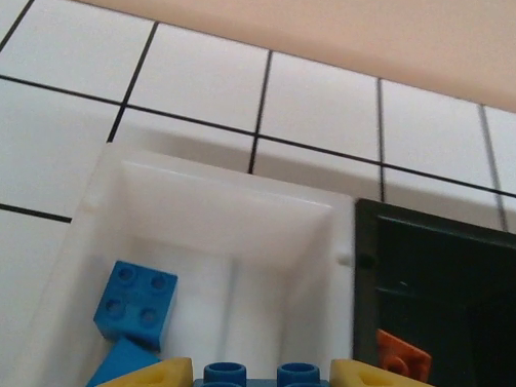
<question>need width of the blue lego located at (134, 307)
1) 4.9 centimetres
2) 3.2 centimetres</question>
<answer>2)</answer>
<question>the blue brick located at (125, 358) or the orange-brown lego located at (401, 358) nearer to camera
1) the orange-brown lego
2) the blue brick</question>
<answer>2)</answer>
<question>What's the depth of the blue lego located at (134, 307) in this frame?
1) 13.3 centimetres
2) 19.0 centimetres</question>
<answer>2)</answer>
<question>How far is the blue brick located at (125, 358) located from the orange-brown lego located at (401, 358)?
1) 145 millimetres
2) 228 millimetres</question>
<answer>1)</answer>
